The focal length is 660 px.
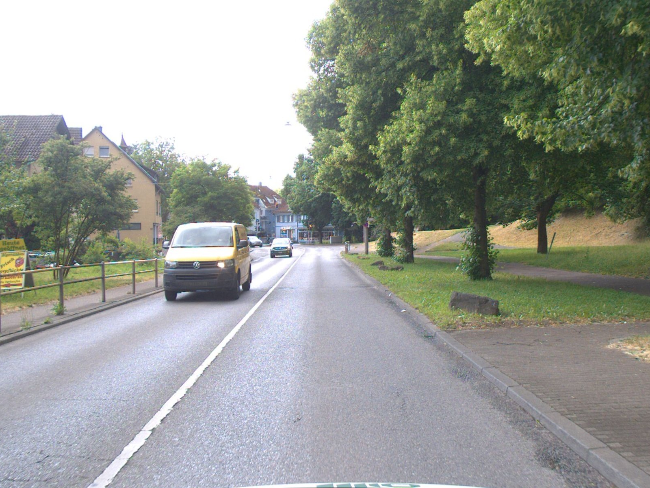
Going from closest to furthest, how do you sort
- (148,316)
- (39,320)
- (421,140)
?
1. (39,320)
2. (148,316)
3. (421,140)

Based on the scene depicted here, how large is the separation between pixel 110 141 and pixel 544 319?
210 feet

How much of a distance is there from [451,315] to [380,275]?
12105 millimetres

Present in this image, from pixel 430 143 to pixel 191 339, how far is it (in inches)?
329

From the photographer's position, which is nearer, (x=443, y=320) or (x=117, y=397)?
(x=117, y=397)

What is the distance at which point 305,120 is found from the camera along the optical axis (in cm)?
3265

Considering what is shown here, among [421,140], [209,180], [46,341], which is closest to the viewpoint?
[46,341]

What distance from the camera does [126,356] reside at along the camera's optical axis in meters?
8.80

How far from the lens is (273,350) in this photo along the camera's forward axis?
9310mm

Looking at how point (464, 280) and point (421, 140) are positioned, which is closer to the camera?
point (421, 140)

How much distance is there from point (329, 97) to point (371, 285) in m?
13.9

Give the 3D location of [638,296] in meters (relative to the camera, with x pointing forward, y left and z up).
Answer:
(14.25, -6.85, -1.10)

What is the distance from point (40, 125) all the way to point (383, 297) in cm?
3778

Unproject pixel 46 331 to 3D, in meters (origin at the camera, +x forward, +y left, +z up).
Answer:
(11.25, 4.75, -1.41)

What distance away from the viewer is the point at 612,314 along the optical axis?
11.6 m

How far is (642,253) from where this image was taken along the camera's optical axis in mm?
25230

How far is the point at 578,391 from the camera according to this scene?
6.38 m

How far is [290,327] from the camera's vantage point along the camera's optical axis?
11.5m

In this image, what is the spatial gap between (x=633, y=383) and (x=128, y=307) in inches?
458

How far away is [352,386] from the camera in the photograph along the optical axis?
7.00 m

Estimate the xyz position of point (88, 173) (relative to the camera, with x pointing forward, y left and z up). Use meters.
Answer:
(21.77, 7.81, 2.24)

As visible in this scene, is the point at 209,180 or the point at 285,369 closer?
the point at 285,369

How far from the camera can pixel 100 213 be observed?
2238 cm
